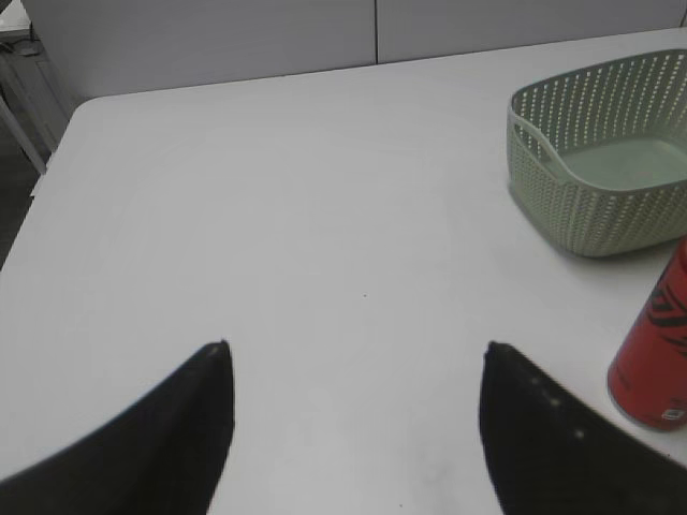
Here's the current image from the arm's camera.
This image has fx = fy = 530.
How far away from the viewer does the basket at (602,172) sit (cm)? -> Looks like 50.1 cm.
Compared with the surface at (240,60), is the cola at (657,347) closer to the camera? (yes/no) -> Yes
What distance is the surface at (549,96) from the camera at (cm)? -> 47.7 cm or so.
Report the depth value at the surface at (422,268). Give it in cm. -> 44.0 cm, roughly.
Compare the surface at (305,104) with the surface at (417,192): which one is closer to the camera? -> The surface at (417,192), it seems.
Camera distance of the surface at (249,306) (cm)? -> I'd say 42.7 cm.
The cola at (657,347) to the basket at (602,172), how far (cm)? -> Roughly 25.0 cm in a straight line.
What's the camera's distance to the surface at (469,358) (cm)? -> Close to 37.9 cm.
